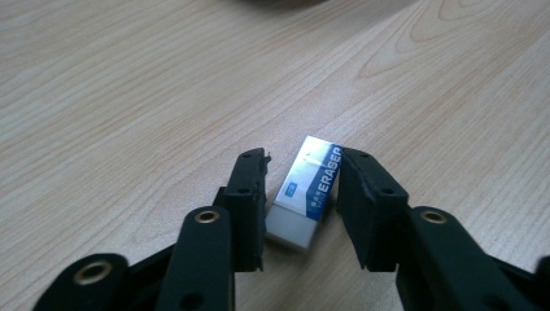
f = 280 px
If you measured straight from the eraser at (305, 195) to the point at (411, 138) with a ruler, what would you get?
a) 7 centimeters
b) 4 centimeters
a
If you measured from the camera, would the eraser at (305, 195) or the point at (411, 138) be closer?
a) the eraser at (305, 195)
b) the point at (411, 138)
a
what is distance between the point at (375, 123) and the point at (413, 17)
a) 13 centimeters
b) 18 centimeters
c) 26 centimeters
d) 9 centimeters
d
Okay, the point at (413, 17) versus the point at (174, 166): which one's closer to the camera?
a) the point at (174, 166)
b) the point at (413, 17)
a
